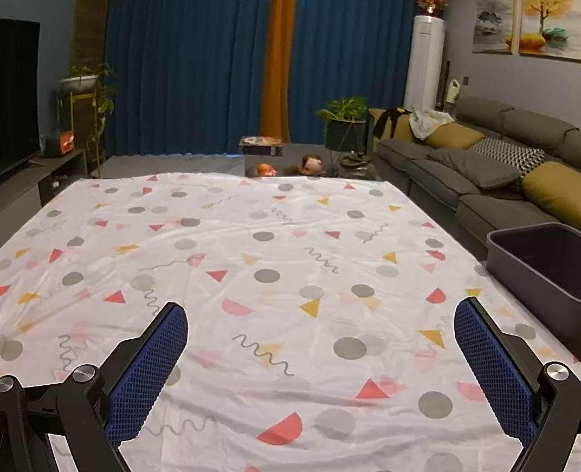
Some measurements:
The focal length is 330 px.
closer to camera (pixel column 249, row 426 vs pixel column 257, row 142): pixel column 249, row 426
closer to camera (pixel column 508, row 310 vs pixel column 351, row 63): pixel column 508, row 310
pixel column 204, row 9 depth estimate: 2.6 m
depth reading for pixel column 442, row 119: 2.5 m
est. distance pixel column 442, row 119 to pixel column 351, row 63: 1.2 m
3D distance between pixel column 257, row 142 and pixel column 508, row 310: 1.8 m
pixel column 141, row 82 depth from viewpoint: 2.8 m
